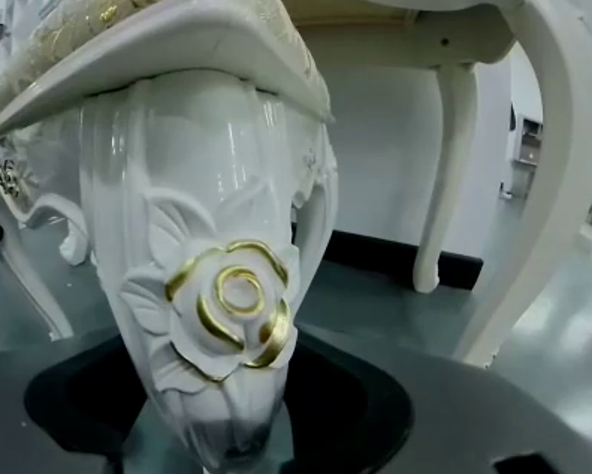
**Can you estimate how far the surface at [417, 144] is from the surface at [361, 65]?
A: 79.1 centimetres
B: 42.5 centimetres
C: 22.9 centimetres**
C

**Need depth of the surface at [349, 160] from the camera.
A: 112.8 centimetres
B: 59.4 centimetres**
B

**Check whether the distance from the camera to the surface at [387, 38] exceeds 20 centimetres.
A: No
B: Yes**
B

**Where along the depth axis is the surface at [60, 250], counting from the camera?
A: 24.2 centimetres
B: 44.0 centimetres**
B

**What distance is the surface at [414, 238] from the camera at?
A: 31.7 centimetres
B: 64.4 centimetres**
B

